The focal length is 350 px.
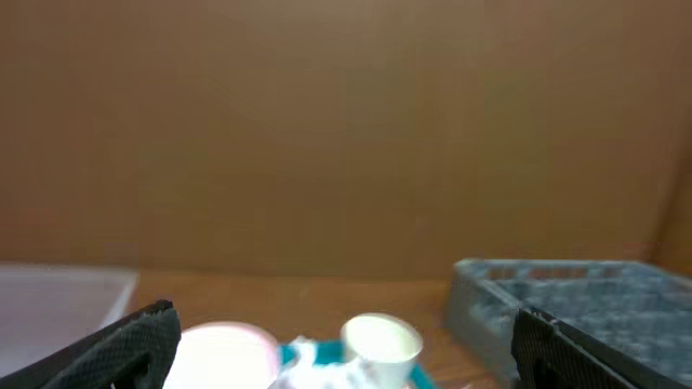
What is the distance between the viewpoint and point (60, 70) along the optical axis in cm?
48.9

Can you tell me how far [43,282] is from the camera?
0.343 meters

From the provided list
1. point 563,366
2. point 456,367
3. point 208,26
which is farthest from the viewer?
point 208,26

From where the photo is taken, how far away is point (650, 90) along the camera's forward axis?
2.477 feet

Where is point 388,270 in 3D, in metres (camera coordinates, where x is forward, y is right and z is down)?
(0.706, 0.083, 0.151)

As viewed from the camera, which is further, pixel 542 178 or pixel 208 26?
pixel 542 178

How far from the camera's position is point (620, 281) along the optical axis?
705mm

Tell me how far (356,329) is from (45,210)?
50.8cm

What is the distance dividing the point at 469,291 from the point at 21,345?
0.546 m

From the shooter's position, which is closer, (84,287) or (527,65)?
(84,287)

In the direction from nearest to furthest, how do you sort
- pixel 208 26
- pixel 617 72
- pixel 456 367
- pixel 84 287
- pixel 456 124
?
pixel 84 287 < pixel 456 367 < pixel 208 26 < pixel 456 124 < pixel 617 72

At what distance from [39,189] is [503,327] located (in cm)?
69.2

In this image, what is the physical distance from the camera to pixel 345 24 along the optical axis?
22.13 inches

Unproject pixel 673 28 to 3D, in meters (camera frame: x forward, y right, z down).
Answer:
(0.725, 0.677, -0.347)

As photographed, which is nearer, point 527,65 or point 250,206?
point 250,206

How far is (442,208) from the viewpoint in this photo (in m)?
0.702

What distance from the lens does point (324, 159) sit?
2.015 feet

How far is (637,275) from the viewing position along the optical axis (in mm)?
713

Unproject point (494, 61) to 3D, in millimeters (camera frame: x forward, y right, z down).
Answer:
(643, 271, -248)

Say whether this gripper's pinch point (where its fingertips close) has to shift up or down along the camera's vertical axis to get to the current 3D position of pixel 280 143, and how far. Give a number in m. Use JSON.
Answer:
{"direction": "up", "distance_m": 0.121}

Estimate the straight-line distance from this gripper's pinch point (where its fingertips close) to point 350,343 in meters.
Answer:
0.267

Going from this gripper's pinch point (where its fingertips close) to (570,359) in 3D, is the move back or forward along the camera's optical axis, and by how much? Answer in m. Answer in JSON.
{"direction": "back", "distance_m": 0.023}

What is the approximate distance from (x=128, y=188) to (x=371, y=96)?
421mm

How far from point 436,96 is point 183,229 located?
19.58 inches

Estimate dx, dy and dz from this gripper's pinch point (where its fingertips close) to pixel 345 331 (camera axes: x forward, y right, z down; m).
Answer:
(0.259, -0.001, 0.103)

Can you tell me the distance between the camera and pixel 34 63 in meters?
0.480

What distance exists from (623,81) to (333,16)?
2.061 ft
